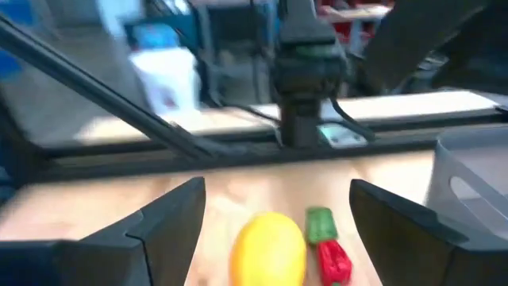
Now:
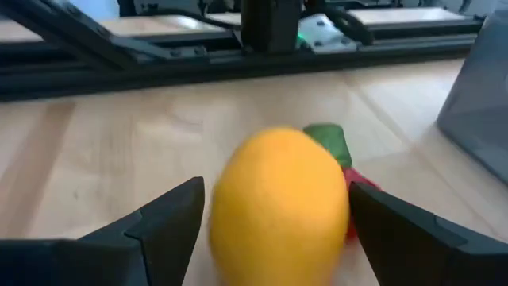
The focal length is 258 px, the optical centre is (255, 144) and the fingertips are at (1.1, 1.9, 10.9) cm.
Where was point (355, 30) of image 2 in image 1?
[363, 131]
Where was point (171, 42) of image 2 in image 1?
[230, 139]
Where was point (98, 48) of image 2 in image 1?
[183, 146]
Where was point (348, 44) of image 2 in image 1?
[360, 139]
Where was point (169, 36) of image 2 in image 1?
[230, 134]
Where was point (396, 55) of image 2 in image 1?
[398, 146]
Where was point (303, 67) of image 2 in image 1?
[325, 156]
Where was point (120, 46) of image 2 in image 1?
[198, 145]
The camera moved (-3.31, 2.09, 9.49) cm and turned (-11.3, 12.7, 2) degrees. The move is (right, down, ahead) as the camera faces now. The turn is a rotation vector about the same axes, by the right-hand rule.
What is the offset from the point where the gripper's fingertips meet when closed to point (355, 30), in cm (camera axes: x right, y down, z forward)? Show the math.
In image 1: (363, 131)
Lens distortion: small
Corrected for the turn = (363, 131) rotated by (11.3, -12.7, -2) degrees = (301, 78)
Disparity in x = 301 - 355 = -54 px
Pixels from centre = 301 - 255 = 46 px
Depth = (focal length * move right - pixels from centre * move ahead) / disparity = (258 * (-3.31) - 46 * 9.49) / (-54) = (-853.98 - 436.54) / (-54) = -1290.52 / (-54) = 23.9 cm
Right of the camera = (x - centre x) * depth / focal length = (355 - 255) * 23.9 / 258 = 9.3 cm
Down from the camera = (y - centre y) * depth / focal length = (30 - 144) * 23.9 / 258 = -10.6 cm
Offset = (right, down, depth) - fingertips = (9.3, -10.6, 23.9) - (1.1, 1.9, 10.9) = (8.2, -12.5, 13.0) cm
Between the fingers? no
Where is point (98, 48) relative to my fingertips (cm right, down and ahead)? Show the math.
In image 1: (183, 146)
Lens distortion: small
Corrected for the turn = (183, 146) rotated by (11.3, -12.7, -2) degrees = (113, 96)
Disparity in y = 96 - 48 = 48 px
Pixels from centre = 96 - 144 = -48 px
Depth = (focal length * move down - pixels from centre * move ahead) / disparity = (258 * 2.09 - (-48) * 9.49) / 48 = (539.22 - (-455.52)) / 48 = 994.74 / 48 = 20.7 cm
Right of the camera ~ -12.8 cm
Down from the camera ~ -7.8 cm
Offset = (right, down, depth) - fingertips = (-12.8, -7.8, 20.7) - (1.1, 1.9, 10.9) = (-13.9, -9.7, 9.8) cm
Between the fingers? no
